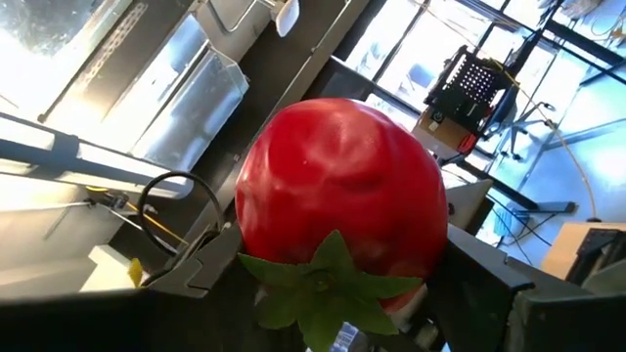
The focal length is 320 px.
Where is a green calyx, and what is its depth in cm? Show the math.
Location: (323, 293)
Edges: (256, 309), (388, 276)
Apparent span = √((388 − 256)² + (309 − 276)²) = 136 px
Real span ≈ 3.4 cm
Depth = focal length × real span ÷ apparent span = 320 × 3.4 ÷ 136 = 8.0 cm
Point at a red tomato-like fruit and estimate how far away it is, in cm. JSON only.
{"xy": [339, 172], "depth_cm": 7.0}
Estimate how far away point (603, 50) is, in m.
2.56
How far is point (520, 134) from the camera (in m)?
3.33
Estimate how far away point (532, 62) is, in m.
3.21
